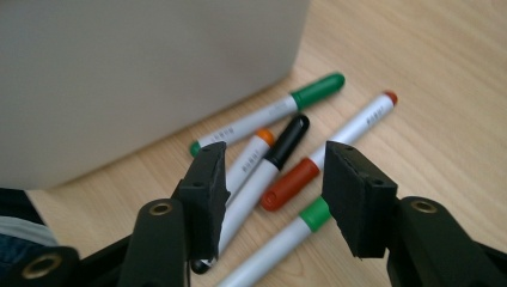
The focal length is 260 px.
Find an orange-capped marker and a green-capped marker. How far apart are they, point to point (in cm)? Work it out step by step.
Orange-capped marker: at (287, 187), depth ≈ 18.0 cm
Green-capped marker: at (328, 85), depth ≈ 20.3 cm
Gap in the image plane ≈ 8.3 cm
Depth gap = 20.3 − 18.0 = 2.3 cm
Straight-line distance = √(gap in the image plane² + depth gap²) = √(8.3² + 2.3²) = 8.6 cm
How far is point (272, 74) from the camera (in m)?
0.197
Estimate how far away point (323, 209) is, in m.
0.175
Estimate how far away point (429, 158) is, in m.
0.197
